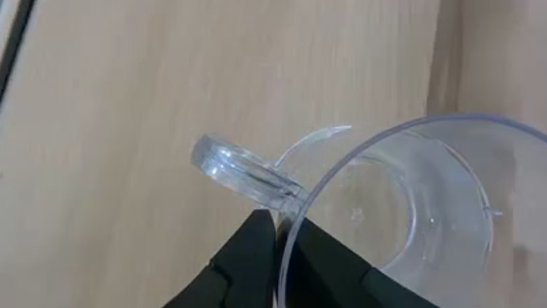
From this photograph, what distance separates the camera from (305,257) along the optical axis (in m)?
0.080

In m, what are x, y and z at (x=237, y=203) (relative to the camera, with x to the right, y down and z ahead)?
(-0.019, 0.025, 0.221)

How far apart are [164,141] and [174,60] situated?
47mm

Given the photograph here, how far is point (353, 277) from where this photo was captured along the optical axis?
71 mm

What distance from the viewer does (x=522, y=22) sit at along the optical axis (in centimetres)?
29.0

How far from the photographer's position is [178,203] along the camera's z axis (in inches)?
8.73

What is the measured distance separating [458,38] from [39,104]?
259 millimetres

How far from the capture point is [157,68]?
0.240m

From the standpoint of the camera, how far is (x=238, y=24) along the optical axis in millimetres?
244

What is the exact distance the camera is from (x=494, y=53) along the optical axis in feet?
0.937

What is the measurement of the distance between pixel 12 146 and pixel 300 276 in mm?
216

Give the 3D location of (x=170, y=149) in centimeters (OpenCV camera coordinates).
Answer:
(-5.5, -0.2, 23.0)

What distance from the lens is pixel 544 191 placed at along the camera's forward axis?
0.262m

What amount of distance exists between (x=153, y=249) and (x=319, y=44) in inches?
5.50

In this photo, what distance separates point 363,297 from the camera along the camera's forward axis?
0.213 feet

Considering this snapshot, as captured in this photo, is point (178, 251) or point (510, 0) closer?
point (178, 251)

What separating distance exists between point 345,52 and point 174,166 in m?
0.111

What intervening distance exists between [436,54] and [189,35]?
156 mm

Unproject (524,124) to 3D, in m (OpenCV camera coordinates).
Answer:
(0.150, -0.017, 0.274)
